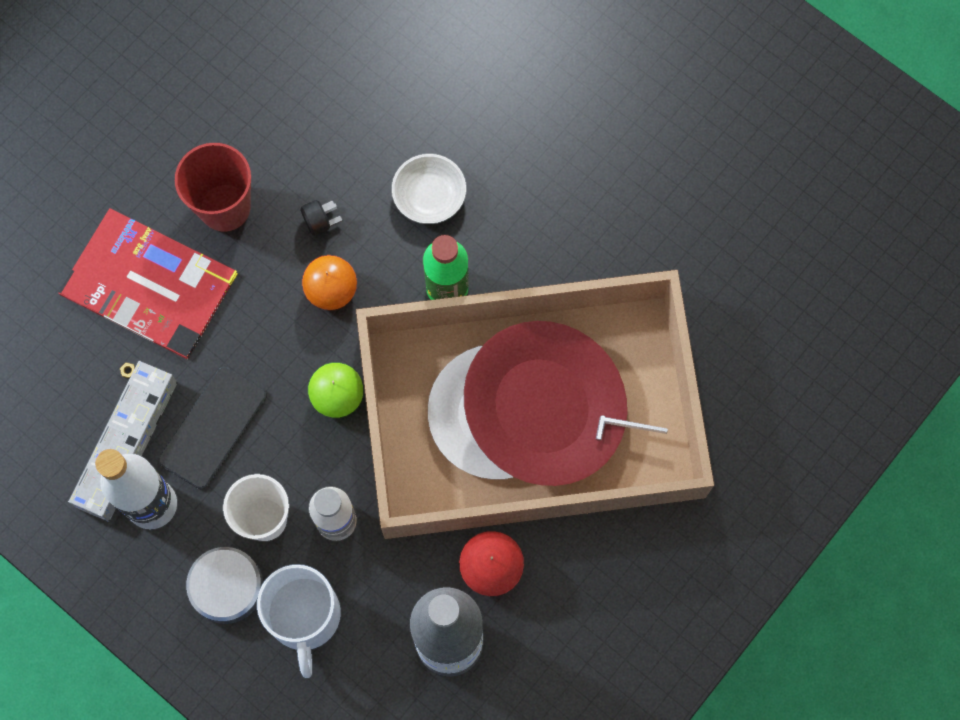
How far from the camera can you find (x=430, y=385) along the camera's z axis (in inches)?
79.28

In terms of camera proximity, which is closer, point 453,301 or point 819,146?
point 453,301

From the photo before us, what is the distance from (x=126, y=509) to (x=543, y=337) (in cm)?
52.2

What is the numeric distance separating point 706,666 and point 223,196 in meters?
0.814

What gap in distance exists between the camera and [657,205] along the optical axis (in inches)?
81.82

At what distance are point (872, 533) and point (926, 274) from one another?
0.808 m

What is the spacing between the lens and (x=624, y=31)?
2.142 meters

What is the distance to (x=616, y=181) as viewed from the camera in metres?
2.087

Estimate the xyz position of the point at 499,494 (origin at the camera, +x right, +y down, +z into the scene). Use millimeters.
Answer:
(23, 158, 1978)

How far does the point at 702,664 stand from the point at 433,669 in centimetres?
31.0

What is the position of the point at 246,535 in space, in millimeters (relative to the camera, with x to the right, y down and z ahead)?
(-262, 197, 1885)

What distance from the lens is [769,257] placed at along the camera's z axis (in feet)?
6.757

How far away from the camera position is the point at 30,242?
2067mm

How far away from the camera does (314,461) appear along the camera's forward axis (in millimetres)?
1992

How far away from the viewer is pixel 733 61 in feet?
6.989

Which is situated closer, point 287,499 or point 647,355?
point 287,499
